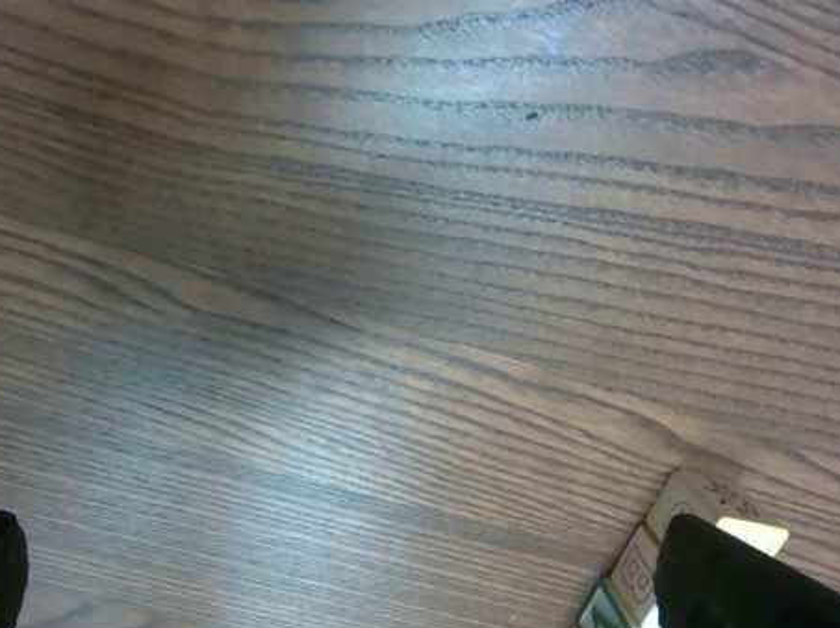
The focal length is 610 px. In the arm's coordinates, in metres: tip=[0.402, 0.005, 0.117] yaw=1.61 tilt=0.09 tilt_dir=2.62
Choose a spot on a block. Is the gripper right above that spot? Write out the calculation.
Block: pixel (694, 493)
Going straight down, the gripper lands at: (314, 300)
Gap right in the picture: about 0.147 m
Gap up in the picture: about -0.077 m
Picture right, in the arm's axes = (cos(yaw), sin(yaw)) = (cos(1.61), sin(1.61)) = (-0.039, 0.999)
Picture up, in the arm's axes = (-sin(yaw), cos(yaw)) = (-0.999, -0.039)
Move = gap right * picture right + gap up * picture up = 0.147 * (-0.039, 0.999) + (-0.077) * (-0.999, -0.039) = (0.071, 0.150) m
Target = tip + move = (0.402, 0.005) + (0.071, 0.150) = (0.473, 0.155) m
Length of the move = sqrt(0.071^2 + 0.150^2) = 0.166 m
Lined up (within 0.02 m)? 0.166 >= 0.02, so no
